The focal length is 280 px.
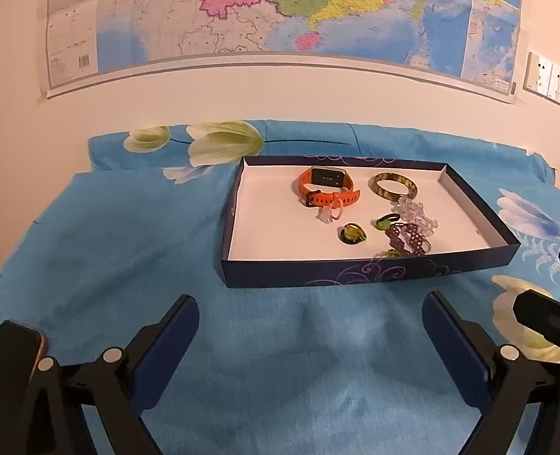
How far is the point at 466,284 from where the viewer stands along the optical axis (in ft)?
0.707

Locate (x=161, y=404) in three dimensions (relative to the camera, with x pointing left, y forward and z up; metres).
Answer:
(0.080, 0.142, -0.114)

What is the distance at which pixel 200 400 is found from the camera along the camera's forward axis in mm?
148

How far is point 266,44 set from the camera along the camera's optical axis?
347 millimetres

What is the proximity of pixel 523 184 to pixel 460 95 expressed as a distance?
0.218 meters

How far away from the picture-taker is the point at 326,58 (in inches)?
14.21

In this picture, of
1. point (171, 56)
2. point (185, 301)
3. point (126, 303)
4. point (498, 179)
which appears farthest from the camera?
point (498, 179)

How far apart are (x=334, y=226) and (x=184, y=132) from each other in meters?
0.290

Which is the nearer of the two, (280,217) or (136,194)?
(280,217)

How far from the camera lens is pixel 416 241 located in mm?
260

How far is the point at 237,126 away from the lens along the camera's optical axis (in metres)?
0.413

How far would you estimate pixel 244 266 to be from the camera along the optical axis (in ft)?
0.681

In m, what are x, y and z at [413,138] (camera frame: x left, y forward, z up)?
(-0.226, 0.419, 0.153)

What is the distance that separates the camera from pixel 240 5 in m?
0.307

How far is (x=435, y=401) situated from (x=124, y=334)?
0.754 feet

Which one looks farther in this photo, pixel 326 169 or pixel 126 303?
pixel 326 169

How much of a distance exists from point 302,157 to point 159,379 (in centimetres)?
31.6

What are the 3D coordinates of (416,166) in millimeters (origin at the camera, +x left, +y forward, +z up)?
(-193, 356, 88)

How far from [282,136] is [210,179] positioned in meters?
0.138

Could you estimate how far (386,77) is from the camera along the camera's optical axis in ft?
1.234

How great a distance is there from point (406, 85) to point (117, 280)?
0.481 m

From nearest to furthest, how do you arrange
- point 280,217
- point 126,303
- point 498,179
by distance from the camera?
point 126,303, point 280,217, point 498,179

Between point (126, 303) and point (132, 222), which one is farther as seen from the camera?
point (132, 222)
